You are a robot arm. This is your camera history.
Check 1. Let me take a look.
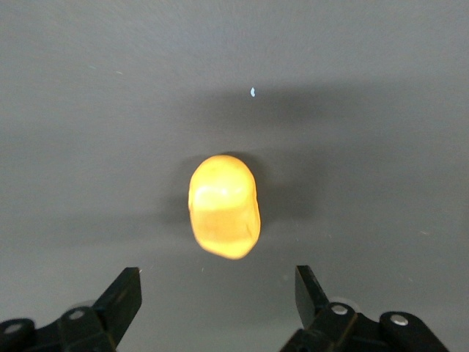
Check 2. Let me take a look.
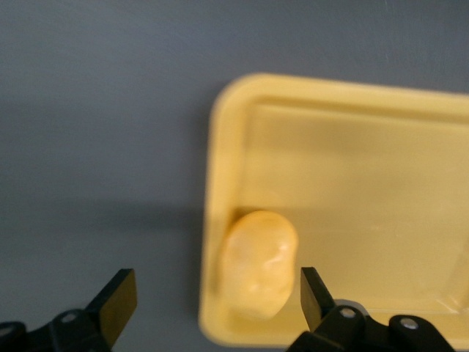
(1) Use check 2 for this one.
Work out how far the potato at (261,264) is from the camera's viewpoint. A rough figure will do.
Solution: Close to 23 centimetres.
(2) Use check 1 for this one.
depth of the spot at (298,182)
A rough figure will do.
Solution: 27 centimetres.
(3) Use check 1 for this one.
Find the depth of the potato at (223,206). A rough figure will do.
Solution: Looks like 20 centimetres.
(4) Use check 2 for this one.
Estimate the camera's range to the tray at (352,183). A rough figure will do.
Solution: Depth: 26 centimetres.
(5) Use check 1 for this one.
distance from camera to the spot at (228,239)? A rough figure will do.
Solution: Around 21 centimetres.
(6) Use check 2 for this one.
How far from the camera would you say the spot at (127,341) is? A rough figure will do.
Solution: Close to 32 centimetres.
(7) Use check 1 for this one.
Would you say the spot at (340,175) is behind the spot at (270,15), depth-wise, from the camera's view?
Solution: Yep.
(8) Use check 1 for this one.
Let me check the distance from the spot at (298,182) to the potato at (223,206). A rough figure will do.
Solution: approx 10 centimetres
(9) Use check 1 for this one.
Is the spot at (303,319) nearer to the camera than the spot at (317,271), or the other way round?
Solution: The spot at (303,319) is nearer the lens.
